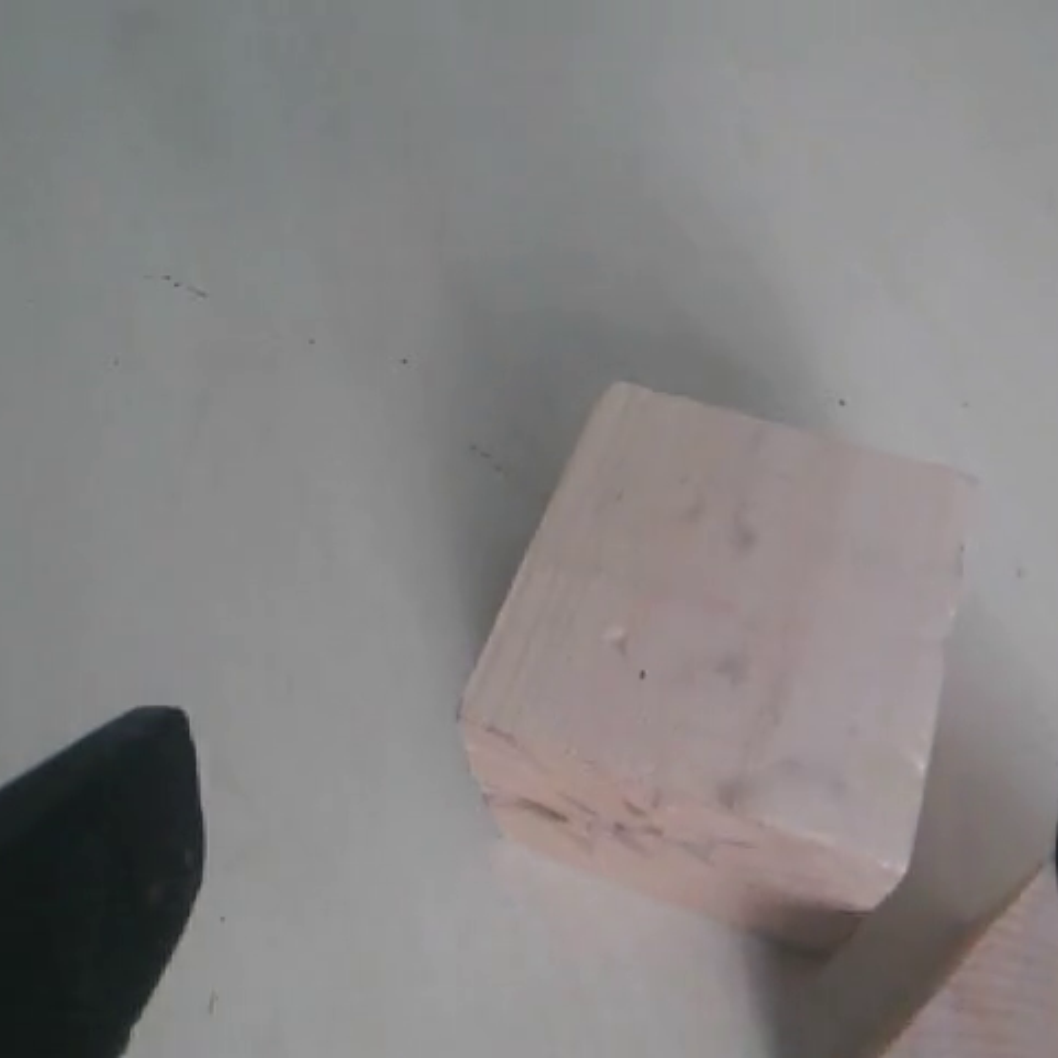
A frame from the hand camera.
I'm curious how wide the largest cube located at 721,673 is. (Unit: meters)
0.074 m
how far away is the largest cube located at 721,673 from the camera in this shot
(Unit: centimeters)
17.9 cm
